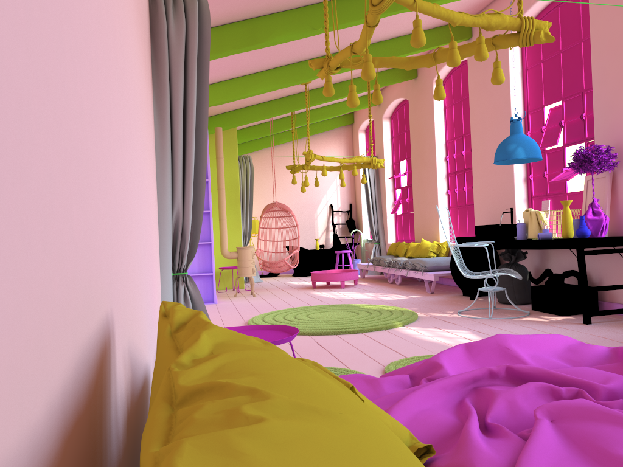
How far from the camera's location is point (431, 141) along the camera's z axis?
9.71 metres

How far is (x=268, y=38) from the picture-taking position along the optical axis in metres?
5.44

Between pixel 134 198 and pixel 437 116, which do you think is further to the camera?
pixel 437 116

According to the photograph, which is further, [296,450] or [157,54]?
[157,54]

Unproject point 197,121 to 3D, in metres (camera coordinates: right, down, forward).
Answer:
(-0.78, -0.81, 3.67)

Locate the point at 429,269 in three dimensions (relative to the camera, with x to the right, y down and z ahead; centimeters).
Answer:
(184, 46, 838)

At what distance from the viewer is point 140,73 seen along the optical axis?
2624mm

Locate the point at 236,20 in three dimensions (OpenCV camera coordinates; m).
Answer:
(-0.75, -2.17, 5.36)

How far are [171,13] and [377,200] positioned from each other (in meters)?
9.13

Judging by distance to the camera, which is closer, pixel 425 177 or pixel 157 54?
pixel 157 54

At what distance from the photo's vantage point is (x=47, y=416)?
73 cm

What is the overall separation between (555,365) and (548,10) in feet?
19.5

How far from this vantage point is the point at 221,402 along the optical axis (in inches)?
26.9

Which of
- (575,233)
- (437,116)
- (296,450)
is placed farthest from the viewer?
(437,116)

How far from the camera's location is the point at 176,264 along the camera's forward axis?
3.55 metres

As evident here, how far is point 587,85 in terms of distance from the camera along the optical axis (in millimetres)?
6181

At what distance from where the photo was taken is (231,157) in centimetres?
1034

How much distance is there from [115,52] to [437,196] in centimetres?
839

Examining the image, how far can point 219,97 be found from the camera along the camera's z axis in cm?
734

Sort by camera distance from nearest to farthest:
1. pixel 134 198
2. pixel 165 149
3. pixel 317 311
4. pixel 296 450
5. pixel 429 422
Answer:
pixel 296 450, pixel 429 422, pixel 134 198, pixel 165 149, pixel 317 311

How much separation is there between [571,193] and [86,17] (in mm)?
6446

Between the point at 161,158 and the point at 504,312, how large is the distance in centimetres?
423

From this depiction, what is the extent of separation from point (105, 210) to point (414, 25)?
2744 millimetres
